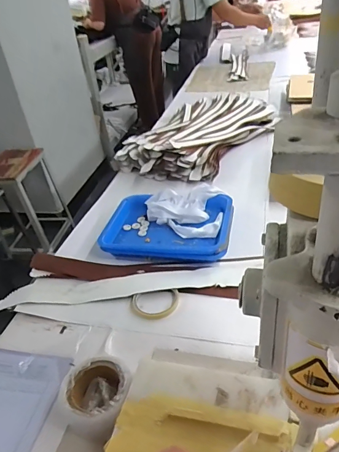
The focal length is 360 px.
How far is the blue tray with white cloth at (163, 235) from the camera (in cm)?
84.7
